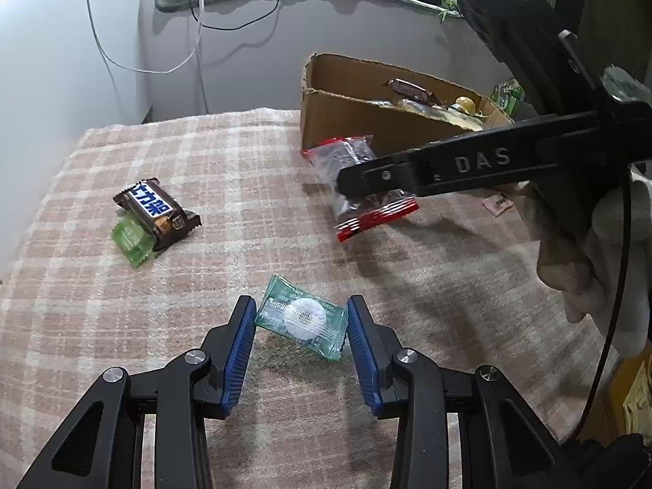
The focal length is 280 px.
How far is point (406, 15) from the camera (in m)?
0.562
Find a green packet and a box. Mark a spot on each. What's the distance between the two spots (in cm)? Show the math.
Green packet: pixel (289, 311), depth ≈ 11.7 cm
Box: pixel (338, 85), depth ≈ 35.2 cm
Difference across the image ≈ 24.1 cm
Depth difference = 35.2 - 11.7 = 23.5 cm
Total distance = √(difference across the image² + depth difference²) = √(24.1² + 23.5²) = 33.7 cm
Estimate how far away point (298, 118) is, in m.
0.312
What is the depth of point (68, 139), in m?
0.263
